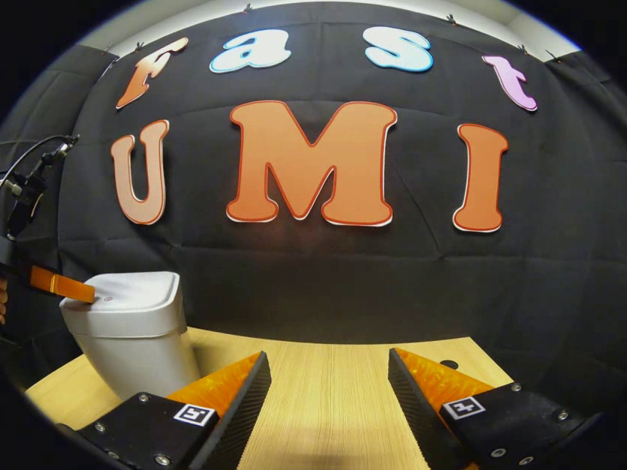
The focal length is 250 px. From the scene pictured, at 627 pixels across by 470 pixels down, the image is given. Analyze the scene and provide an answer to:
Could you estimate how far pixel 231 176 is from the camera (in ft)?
1.707

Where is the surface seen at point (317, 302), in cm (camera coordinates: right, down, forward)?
(0.9, 19.8, 60.5)

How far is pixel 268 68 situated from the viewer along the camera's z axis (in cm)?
44.4

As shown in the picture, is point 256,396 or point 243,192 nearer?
point 256,396

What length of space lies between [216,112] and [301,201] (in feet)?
1.049

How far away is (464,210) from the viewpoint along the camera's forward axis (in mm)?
519

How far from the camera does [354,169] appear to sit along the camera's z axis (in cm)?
50.7

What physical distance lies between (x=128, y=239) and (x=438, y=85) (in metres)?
0.932

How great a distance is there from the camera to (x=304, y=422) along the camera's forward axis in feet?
1.068

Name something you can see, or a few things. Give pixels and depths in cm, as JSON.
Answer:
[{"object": "bin", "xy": [132, 332], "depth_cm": 25.5}, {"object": "desktop", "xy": [325, 416], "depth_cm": 34.4}]

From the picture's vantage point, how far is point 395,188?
0.517 meters

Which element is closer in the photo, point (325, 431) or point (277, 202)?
point (325, 431)

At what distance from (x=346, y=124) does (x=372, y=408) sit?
0.681 m

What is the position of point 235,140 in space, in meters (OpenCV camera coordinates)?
(-0.176, -0.245, 0.493)

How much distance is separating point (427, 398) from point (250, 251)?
21.14 inches

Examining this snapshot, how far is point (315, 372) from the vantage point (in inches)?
19.48

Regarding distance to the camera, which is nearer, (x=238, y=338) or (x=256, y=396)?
(x=256, y=396)

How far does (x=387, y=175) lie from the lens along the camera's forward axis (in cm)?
51.0
